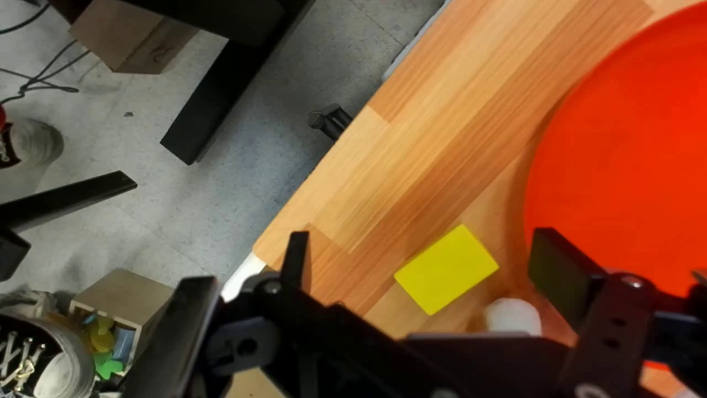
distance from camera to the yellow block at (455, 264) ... 18.9 centimetres
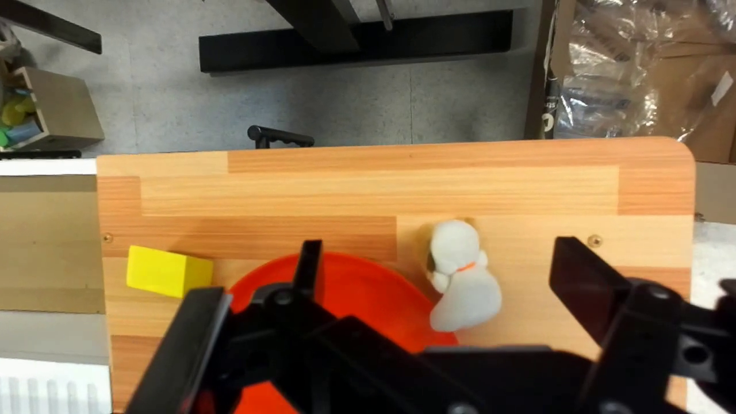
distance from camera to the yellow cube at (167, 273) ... 26.7 centimetres
